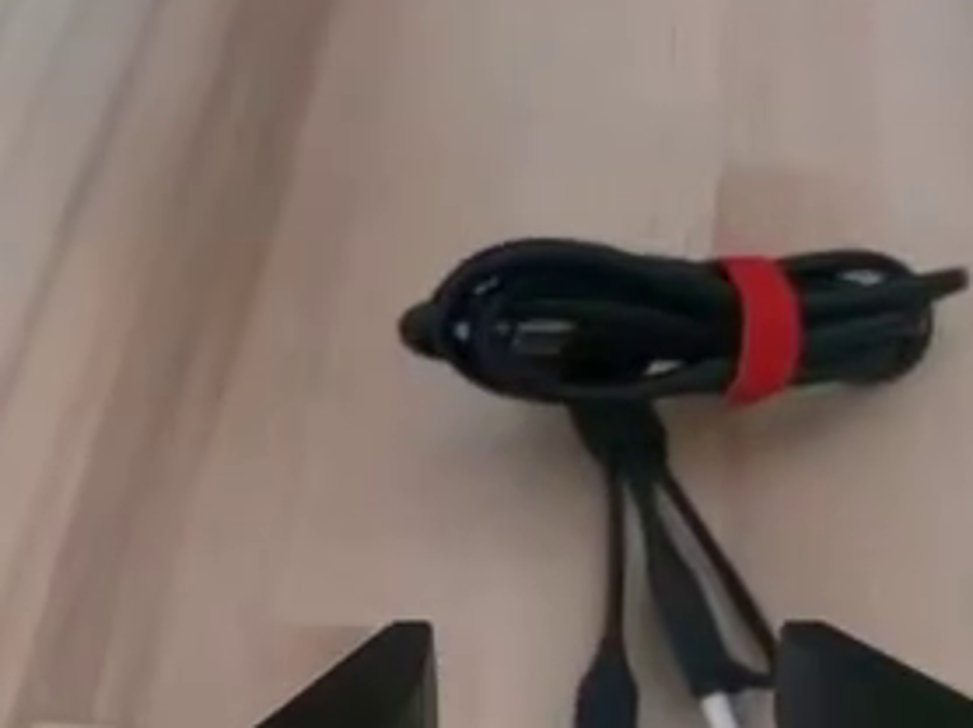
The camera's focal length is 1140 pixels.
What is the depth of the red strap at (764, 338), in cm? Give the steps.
Real span ≈ 2.8 cm
Opposite edges: (760, 259), (767, 392)
Span in the image = √((767 - 760)² + (392 - 259)²) = 133 px
Depth = focal length · real span / span in the image = 1140 · 2.8 / 133 = 24.0 cm
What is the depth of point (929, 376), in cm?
26.9
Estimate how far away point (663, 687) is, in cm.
22.9
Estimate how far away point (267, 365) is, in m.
0.26
